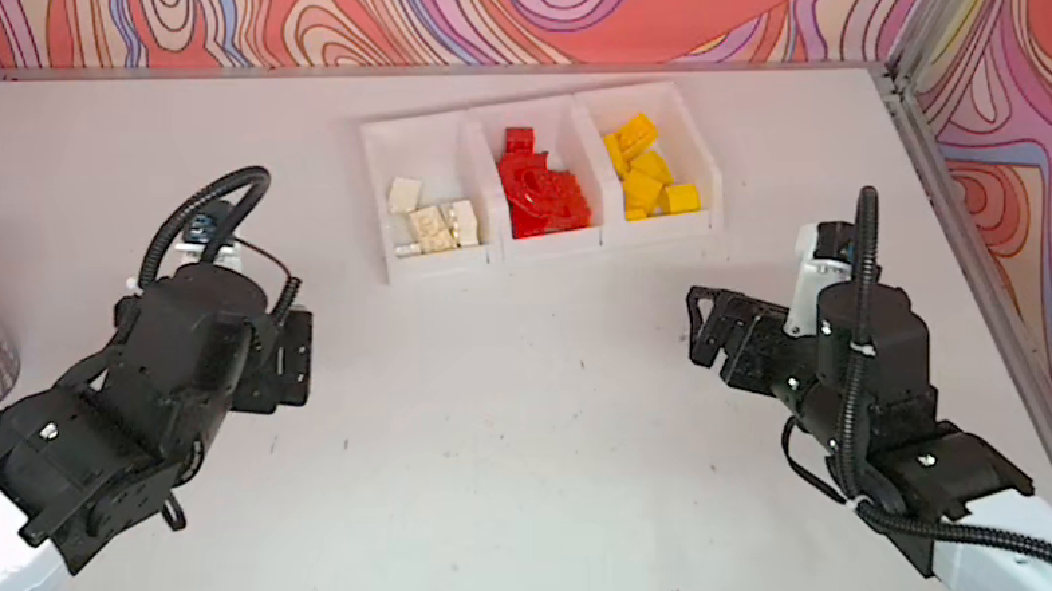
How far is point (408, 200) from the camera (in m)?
1.09
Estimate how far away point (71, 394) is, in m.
0.53
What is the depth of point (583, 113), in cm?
110.1
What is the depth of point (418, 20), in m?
1.25
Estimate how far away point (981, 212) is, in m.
1.14
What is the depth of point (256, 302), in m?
0.57
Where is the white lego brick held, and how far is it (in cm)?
(430, 228), 106.8 cm
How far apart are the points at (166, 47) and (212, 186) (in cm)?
77.5
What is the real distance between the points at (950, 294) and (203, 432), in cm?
85.6
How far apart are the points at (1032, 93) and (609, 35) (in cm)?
46.2
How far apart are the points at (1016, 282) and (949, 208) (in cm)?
11.3
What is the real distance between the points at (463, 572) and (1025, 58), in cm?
80.2
